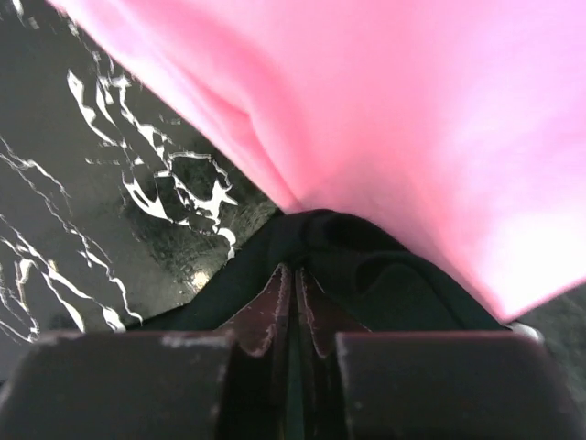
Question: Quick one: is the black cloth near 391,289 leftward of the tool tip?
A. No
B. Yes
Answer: A. No

